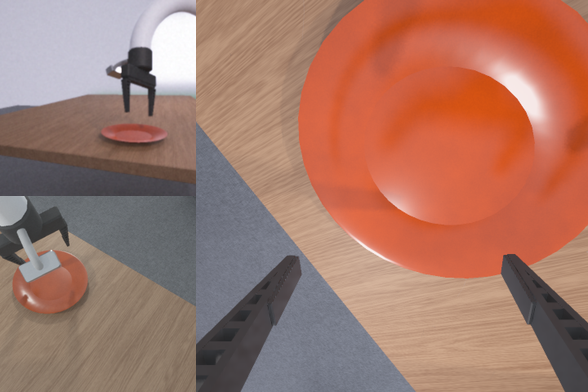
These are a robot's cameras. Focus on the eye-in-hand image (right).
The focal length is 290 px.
the plate seen at <463, 129> camera range	17 centimeters
camera range to the surface at <269, 336>	183 centimeters
estimated depth of the surface at <526, 139>	16 centimeters
range to the surface at <306, 373>	197 centimeters
